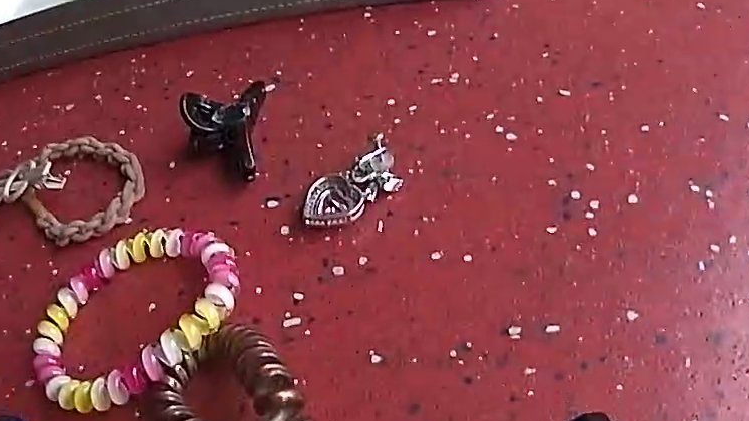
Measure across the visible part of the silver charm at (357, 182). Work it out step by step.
Real size ≈ 3.4 cm
Edge pixels: (305, 219), (392, 158)
Size in the image = sqrt((392 - 305)^2 + (219 - 158)^2) = 106 px
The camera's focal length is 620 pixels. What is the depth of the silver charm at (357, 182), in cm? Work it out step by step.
Distance = focal length * real size / size in the image = 620 * 3.4 / 106 = 19.9 cm
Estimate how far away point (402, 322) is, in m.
0.167
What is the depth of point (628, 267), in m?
0.157
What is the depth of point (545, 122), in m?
0.193
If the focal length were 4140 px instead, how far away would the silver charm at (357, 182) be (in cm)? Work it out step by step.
Distance = focal length * real size / size in the image = 4140 * 3.4 / 106 = 132.8 cm
